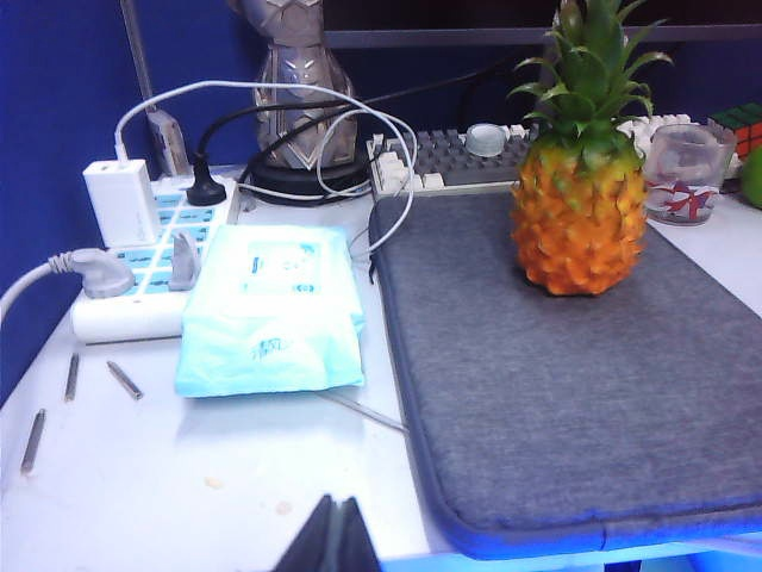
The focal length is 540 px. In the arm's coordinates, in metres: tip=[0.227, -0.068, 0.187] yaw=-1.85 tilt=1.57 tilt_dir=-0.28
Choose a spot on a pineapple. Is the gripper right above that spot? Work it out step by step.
Pineapple: at (578, 215)
Spot straight below the gripper: below the picture
Offset right in the picture ≈ 0.134 m
Offset up in the picture ≈ 0.298 m
Picture right, in the arm's axes = (cos(yaw), sin(yaw)) = (cos(-1.85), sin(-1.85)) = (-0.276, -0.961)
Picture up, in the arm's axes = (-sin(yaw), cos(yaw)) = (0.961, -0.276)
Move = offset right * picture right + offset up * picture up = 0.134 * (-0.276, -0.961) + 0.298 * (0.961, -0.276) = (0.249, -0.211) m
Target = tip + move = (0.227, -0.068) + (0.249, -0.211) = (0.476, -0.279) m
Distance to move = sqrt(0.249^2 + (-0.211)^2) = 0.326 m
Lined up (within 0.02 m)? 0.326 >= 0.02, so no
